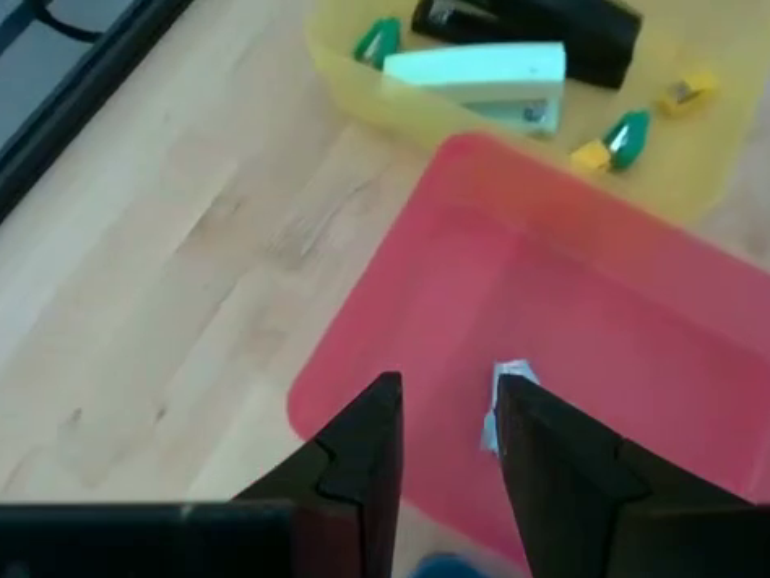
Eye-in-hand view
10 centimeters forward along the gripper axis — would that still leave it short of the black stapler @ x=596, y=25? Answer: Yep
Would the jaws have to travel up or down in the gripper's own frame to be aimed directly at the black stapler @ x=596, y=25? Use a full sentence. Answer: In the gripper's own frame, pointing straight at the black stapler @ x=596, y=25 requires the gripper to move up.
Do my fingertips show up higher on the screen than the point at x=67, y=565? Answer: Yep.
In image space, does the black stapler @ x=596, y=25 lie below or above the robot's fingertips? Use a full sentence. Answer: The black stapler @ x=596, y=25 appears above the robot's fingertips in the picture.
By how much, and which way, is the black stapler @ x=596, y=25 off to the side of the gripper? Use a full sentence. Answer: Compared with the fingertips, the black stapler @ x=596, y=25 sits off to the side by 4.5 inches to the right.
